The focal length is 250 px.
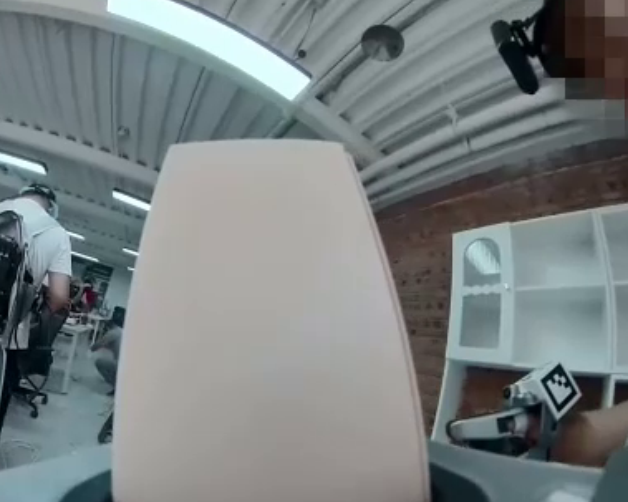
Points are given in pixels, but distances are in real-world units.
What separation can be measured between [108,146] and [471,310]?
3.78 meters

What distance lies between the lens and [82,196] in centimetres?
353.1

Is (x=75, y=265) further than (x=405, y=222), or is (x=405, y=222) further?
(x=75, y=265)

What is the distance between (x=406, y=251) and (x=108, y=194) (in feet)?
14.80

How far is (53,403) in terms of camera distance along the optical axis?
1378mm

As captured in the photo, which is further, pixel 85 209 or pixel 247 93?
pixel 85 209

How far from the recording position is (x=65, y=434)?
103.6 cm

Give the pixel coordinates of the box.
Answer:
(269, 390)

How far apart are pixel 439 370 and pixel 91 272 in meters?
6.41

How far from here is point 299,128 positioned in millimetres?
2184

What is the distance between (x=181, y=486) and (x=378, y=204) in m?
2.44

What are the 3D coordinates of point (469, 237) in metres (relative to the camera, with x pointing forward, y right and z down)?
(1.238, 0.801, -0.096)

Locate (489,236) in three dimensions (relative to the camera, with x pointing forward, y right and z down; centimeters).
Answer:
(115.5, 86.3, -10.7)

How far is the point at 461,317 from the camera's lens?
1096 millimetres

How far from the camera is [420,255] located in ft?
5.97

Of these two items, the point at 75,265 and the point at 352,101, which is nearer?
the point at 352,101

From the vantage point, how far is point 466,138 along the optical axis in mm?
1506

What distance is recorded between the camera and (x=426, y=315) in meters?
1.57
